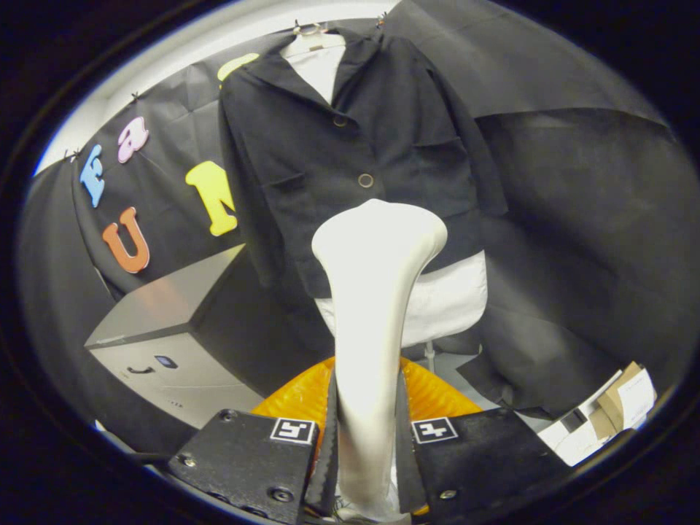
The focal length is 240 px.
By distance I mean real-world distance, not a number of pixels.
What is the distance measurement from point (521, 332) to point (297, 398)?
33.97 inches

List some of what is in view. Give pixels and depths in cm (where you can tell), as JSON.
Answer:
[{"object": "white shirt", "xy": [450, 299], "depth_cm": 42.7}, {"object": "white garment steamer", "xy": [370, 292], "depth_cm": 12.2}, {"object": "grey box-shaped cabinet", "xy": [166, 321]}, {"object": "black buttoned jacket", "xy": [348, 146], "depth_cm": 33.4}]

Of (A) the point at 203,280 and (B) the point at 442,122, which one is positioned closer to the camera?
(B) the point at 442,122

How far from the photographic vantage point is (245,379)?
31.7 cm

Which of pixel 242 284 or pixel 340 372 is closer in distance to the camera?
pixel 340 372

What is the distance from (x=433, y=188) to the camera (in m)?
0.354

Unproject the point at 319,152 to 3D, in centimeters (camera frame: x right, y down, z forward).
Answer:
(-5.2, -20.1, 33.7)

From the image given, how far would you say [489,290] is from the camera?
0.750m

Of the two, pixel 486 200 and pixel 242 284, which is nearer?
pixel 486 200

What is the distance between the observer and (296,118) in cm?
30.7

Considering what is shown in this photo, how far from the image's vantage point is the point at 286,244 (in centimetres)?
39.9

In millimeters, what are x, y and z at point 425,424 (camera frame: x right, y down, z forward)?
(25, 67, 61)

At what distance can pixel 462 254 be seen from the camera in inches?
15.18

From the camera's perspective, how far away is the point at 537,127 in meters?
0.286

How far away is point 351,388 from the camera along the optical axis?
0.103m

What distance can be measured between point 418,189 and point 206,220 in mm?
769

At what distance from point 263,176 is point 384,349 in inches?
14.46

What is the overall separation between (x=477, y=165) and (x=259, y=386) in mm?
593
